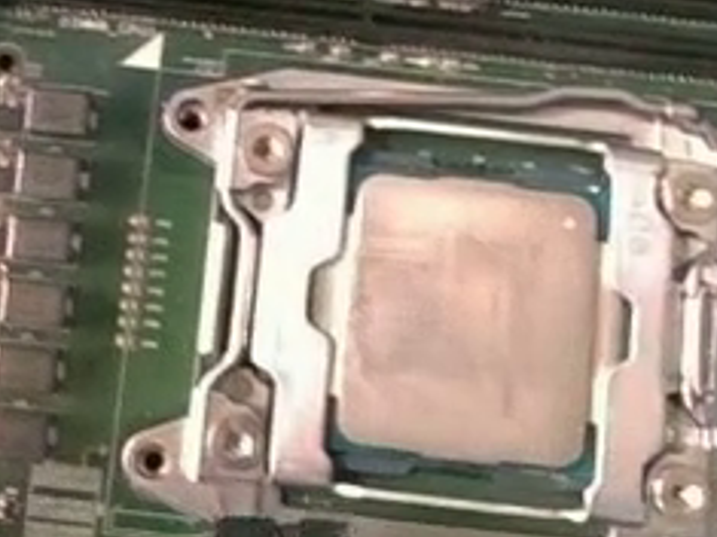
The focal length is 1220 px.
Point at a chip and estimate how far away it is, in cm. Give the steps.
Pixel: (459, 327)
Opposite edges: (459, 462), (476, 182)
Span in the image = √((476 - 459)² + (462 - 182)²) = 281 px
True span ≈ 4.3 cm
Distance = focal length × true span / span in the image = 1220 × 4.3 / 281 = 18.7 cm
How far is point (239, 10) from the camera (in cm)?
20.3
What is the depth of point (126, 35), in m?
0.205
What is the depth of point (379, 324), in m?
0.189
